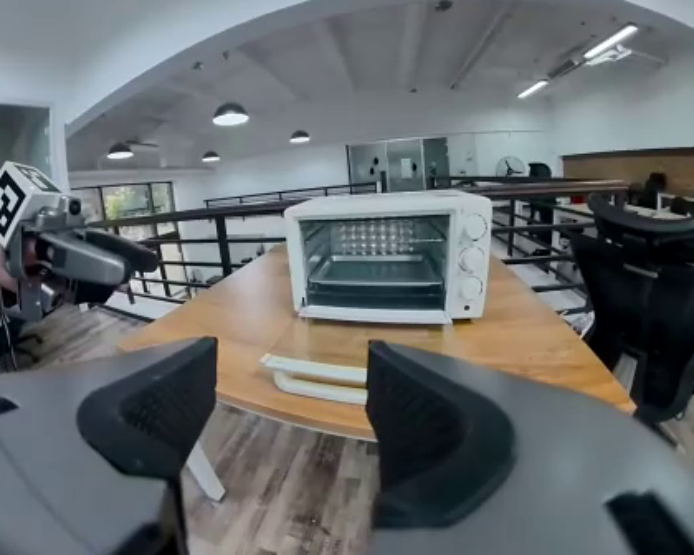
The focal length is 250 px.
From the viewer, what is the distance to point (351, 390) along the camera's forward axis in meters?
0.396

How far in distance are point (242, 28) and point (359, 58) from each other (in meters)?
3.793

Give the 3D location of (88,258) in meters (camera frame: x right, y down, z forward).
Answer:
(-0.223, -0.003, 0.148)

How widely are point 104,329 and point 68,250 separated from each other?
102.49 inches

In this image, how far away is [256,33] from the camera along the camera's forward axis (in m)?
1.052

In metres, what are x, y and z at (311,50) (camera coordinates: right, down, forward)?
(-0.446, -3.808, 3.084)

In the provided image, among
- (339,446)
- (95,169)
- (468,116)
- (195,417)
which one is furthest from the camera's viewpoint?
(468,116)

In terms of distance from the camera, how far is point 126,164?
3819mm

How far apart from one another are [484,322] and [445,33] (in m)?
4.949

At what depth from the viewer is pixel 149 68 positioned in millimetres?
1063

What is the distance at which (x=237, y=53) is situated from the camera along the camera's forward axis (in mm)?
2508

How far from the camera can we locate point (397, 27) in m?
2.748

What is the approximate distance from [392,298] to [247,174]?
20.684 feet

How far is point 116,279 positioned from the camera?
16.7 centimetres

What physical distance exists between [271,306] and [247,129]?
20.306 feet

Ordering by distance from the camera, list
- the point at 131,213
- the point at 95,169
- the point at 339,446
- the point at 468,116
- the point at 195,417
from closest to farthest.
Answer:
the point at 195,417, the point at 339,446, the point at 95,169, the point at 131,213, the point at 468,116

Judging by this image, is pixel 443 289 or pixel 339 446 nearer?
pixel 443 289

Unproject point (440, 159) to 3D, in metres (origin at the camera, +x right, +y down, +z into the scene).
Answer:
(2.462, -2.853, 5.769)

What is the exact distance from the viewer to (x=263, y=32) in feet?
3.446

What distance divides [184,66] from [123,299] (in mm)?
2458

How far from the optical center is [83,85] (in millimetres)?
1129

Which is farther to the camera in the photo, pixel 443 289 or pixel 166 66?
pixel 166 66

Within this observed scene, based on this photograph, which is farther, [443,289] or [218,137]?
[218,137]
